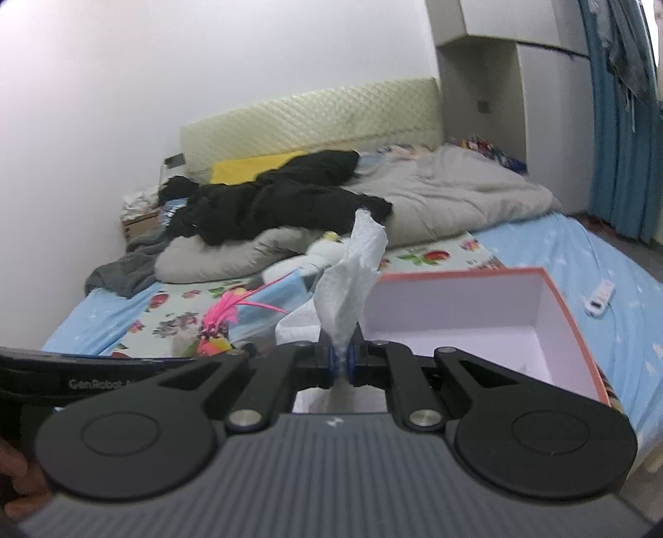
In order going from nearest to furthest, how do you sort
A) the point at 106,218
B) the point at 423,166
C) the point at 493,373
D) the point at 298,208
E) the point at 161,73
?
1. the point at 493,373
2. the point at 298,208
3. the point at 423,166
4. the point at 106,218
5. the point at 161,73

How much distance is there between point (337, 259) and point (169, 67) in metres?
2.128

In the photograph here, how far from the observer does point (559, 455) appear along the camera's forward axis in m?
0.039

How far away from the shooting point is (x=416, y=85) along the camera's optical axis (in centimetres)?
179.5

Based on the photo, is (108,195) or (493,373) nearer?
(493,373)

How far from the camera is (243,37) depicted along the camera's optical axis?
1.667 meters

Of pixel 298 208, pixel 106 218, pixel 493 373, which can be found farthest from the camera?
pixel 106 218

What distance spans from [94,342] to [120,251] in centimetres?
141.0

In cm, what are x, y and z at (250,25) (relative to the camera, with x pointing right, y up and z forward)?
(-59.6, 161.0, 163.2)

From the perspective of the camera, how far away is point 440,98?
1841 millimetres

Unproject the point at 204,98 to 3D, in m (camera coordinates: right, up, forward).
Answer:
(-0.927, 1.125, 1.832)

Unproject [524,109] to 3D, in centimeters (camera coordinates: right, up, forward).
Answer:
(116.9, 91.9, 148.8)

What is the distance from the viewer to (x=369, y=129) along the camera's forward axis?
1.908m

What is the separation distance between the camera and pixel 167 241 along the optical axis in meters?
1.089

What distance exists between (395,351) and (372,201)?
67.5 centimetres

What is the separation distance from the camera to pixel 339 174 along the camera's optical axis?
3.476 ft

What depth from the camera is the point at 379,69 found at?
1815 millimetres

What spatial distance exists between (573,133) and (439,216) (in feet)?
5.601

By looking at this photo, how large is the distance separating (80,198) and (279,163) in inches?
50.68

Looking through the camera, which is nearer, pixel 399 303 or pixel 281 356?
pixel 281 356

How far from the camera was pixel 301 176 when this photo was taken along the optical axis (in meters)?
0.985

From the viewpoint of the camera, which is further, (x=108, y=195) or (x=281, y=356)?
(x=108, y=195)

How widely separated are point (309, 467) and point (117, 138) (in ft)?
7.789
